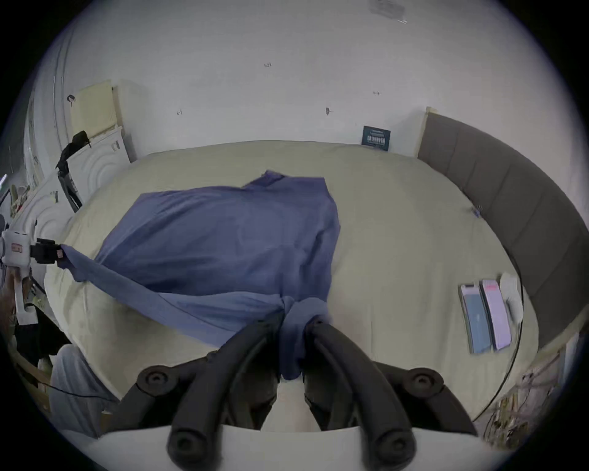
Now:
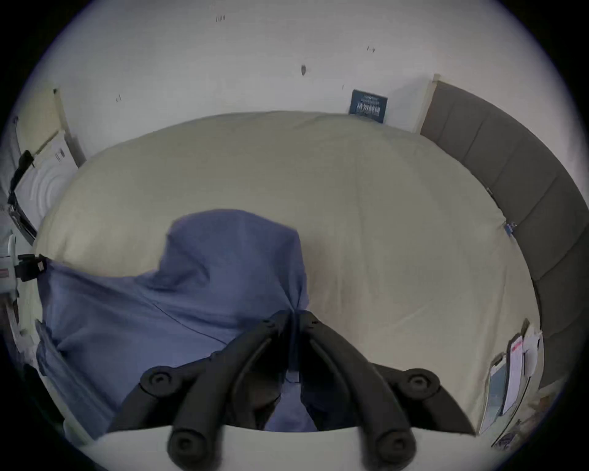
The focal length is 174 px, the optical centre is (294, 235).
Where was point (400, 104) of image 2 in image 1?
[399, 134]
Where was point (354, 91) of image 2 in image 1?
[365, 127]
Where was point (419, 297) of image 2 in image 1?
[389, 227]
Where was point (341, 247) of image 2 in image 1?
[345, 204]
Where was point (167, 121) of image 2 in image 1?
[220, 140]
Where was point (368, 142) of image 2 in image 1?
[369, 163]
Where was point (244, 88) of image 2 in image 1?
[284, 122]
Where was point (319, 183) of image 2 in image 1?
[335, 181]
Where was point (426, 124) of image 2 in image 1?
[421, 149]
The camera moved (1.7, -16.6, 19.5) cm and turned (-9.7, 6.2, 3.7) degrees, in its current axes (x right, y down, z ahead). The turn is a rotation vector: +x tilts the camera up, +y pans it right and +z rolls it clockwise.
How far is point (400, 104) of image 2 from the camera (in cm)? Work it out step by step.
In image 1: (399, 134)
Lens distortion: too large to triangulate
Depth by eye ≈ 56.7 cm
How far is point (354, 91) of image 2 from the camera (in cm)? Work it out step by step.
In image 1: (365, 127)
Lens distortion: too large to triangulate
Depth by eye ≈ 55.7 cm
